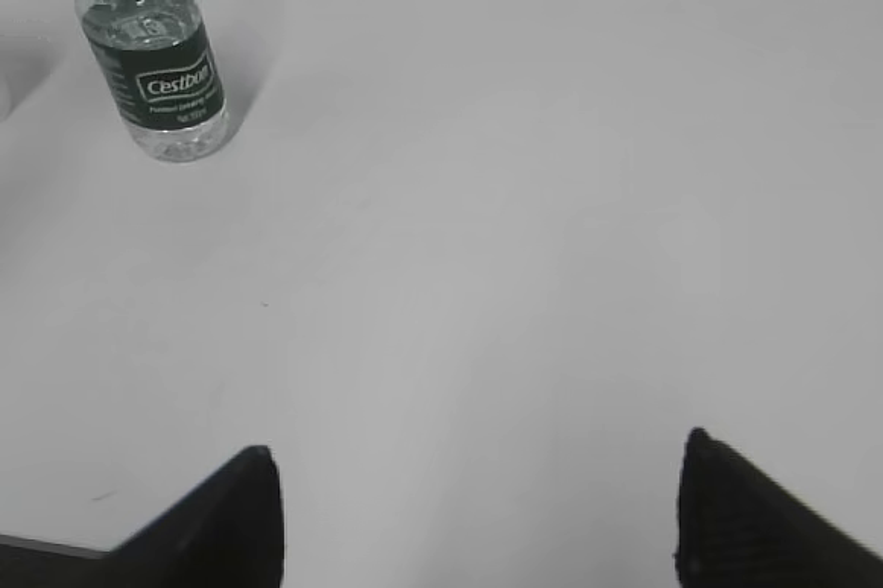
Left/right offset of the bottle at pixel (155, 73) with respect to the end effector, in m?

left: 0.170 metres

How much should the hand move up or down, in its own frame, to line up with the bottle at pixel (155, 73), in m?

up: 0.035 metres

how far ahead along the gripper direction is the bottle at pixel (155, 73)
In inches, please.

13.2 inches

